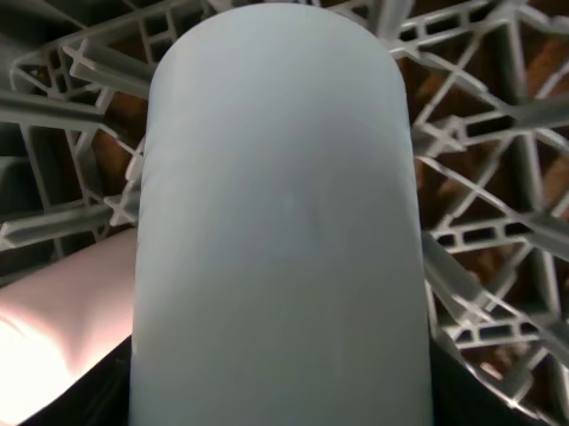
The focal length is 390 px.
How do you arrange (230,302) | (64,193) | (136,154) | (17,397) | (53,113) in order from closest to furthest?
(230,302) → (17,397) → (53,113) → (136,154) → (64,193)

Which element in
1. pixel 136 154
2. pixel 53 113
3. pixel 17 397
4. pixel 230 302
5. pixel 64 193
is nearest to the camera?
pixel 230 302

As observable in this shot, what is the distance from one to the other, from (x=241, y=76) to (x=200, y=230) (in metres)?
0.030

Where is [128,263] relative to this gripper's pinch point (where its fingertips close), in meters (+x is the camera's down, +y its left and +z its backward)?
(-0.012, 0.067, -0.078)

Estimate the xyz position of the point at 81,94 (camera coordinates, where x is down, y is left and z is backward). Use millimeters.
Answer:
(-68, 117, -215)

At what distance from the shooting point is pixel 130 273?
168mm

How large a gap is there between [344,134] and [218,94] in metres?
0.025

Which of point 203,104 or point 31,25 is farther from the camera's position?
point 31,25

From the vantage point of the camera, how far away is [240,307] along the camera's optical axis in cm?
6.1

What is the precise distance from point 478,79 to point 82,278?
0.637 feet

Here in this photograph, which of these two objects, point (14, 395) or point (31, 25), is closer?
point (14, 395)

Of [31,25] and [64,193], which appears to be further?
[64,193]

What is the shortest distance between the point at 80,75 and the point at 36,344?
0.094 metres

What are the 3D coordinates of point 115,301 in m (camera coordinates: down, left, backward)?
(0.036, 0.068, -0.152)

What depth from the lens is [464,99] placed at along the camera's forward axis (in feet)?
0.607

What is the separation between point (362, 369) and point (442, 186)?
0.152 m

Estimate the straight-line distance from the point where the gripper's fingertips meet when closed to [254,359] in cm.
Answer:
3.8

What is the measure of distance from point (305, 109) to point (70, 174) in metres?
0.206

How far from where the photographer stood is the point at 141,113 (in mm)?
216

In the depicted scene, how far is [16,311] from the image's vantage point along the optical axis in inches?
5.10

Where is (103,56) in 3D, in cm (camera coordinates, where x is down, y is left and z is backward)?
(-5.6, 6.5, -13.4)

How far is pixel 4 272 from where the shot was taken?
0.626 ft

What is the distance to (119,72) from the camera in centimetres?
14.3

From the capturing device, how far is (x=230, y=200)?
0.214ft

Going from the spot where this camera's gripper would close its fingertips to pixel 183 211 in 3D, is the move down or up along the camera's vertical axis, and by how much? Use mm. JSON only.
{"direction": "up", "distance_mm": 35}

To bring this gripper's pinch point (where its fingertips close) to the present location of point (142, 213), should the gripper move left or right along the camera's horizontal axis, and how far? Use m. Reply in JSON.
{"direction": "left", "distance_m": 0.025}

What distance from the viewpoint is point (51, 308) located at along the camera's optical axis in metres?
0.134
